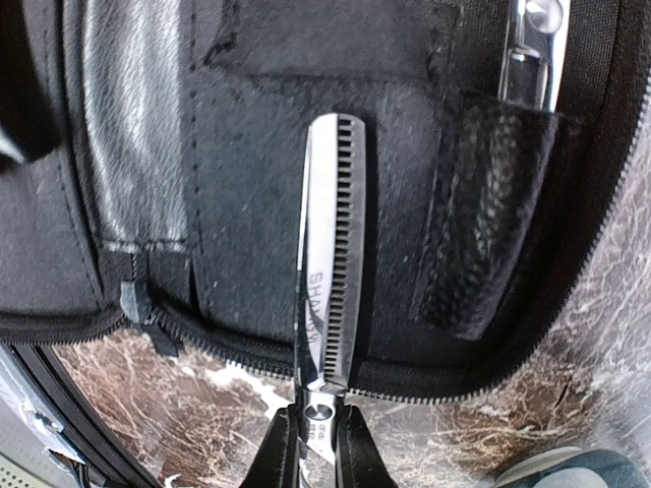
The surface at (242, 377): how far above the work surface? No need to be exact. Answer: 0 in
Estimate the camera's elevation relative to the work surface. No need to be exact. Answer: 3 in
